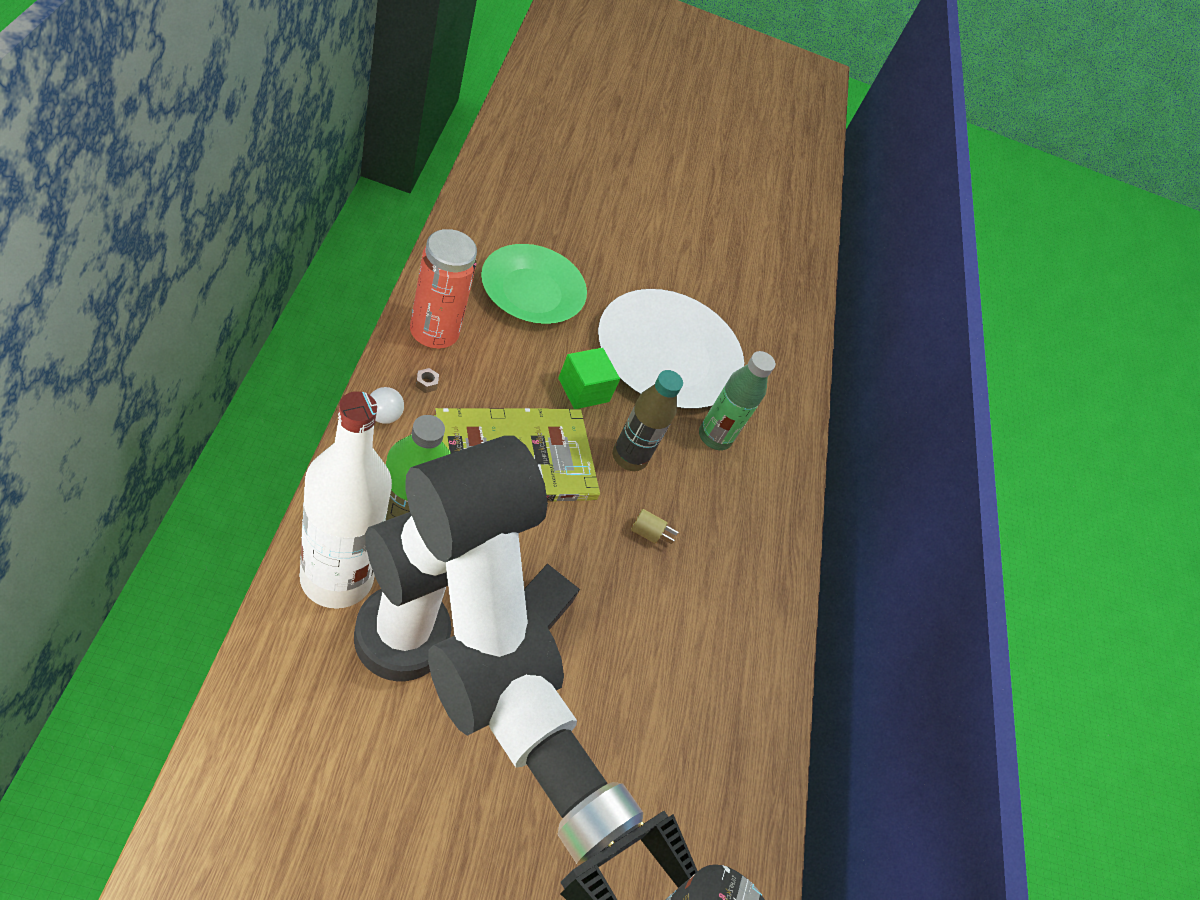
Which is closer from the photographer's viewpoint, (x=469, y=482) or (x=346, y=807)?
(x=469, y=482)

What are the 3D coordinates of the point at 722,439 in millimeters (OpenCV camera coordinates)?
(158, -14, 1240)

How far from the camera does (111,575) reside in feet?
5.176

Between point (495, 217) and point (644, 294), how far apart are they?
246 mm

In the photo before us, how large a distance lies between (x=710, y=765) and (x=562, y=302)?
0.644 metres

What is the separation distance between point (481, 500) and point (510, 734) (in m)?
0.174

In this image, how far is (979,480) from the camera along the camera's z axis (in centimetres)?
101.2

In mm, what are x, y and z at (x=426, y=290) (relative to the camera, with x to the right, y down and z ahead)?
(-207, -190, 1145)

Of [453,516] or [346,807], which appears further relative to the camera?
[346,807]

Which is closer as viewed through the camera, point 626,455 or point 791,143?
point 626,455

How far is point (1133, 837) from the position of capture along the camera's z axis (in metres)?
1.926

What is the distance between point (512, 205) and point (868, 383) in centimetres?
58.8

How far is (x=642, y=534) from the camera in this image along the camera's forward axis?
1.136 m

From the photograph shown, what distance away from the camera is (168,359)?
4.959 feet

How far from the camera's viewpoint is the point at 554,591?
3.400ft

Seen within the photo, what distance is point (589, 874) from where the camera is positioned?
63.9 cm

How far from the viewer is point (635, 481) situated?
1.194 m
